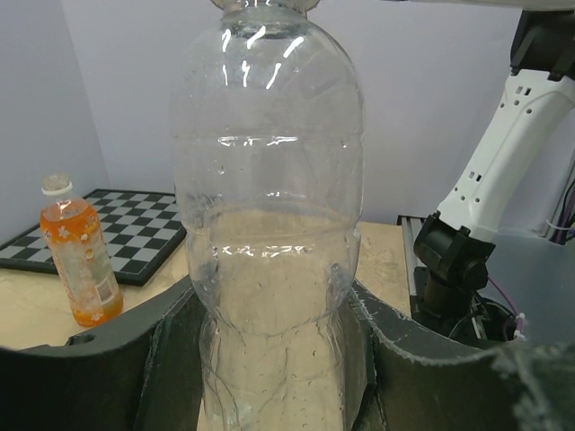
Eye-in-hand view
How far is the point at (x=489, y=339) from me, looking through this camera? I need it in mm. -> Around 465 mm.
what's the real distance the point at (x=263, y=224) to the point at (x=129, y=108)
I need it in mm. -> Around 841 mm.
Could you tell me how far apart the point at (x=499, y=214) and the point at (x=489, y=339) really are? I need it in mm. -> Around 175 mm.
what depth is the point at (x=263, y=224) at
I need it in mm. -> Around 87 mm.
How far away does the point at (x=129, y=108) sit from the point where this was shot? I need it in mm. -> Around 799 mm.
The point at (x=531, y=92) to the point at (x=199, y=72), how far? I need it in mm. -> Around 409 mm.
